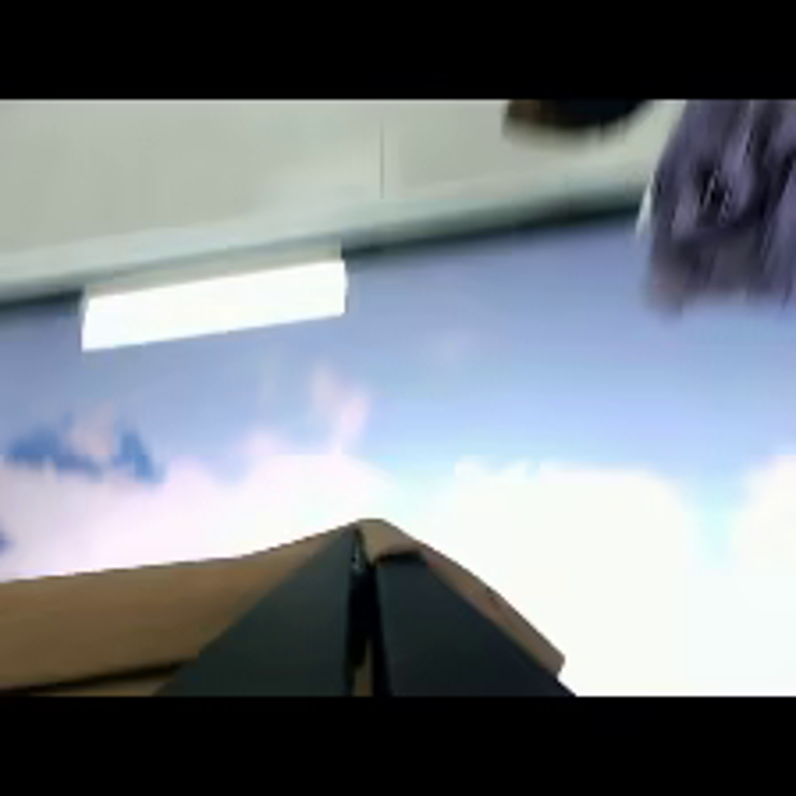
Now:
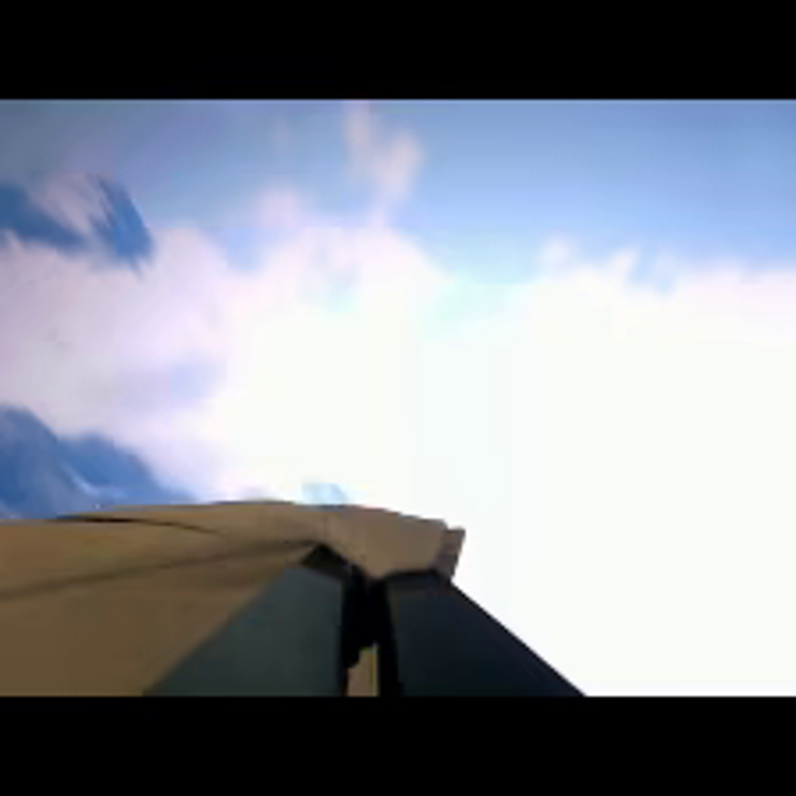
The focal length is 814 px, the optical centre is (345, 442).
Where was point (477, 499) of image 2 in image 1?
hidden
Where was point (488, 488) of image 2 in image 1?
hidden
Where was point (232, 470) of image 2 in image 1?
hidden
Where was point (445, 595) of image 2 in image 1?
on the gripper
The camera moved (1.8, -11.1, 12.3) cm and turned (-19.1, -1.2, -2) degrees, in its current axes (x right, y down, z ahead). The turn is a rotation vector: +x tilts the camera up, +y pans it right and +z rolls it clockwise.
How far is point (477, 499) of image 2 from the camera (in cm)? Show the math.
In image 1: hidden, so can't triangulate
Depth ≈ 57.8 cm
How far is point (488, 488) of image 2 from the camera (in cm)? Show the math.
In image 1: hidden, so can't triangulate
Depth ≈ 57.8 cm
